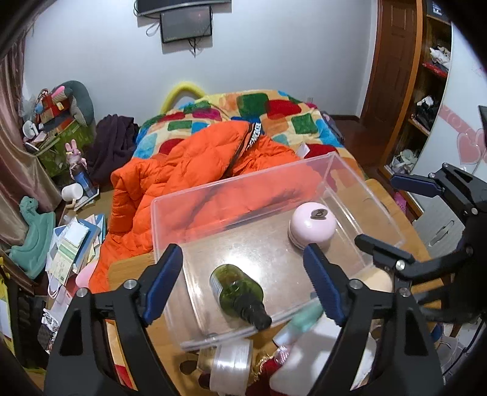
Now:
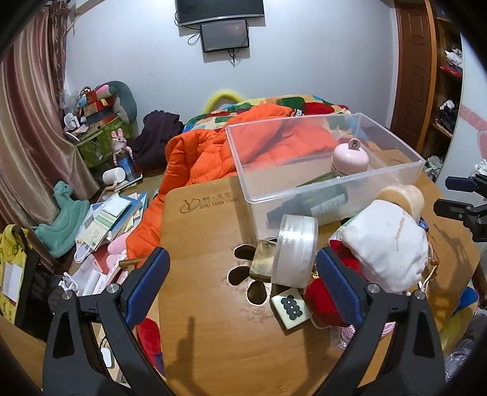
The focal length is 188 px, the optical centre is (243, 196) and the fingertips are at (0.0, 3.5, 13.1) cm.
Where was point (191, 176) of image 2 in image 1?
[133, 229]
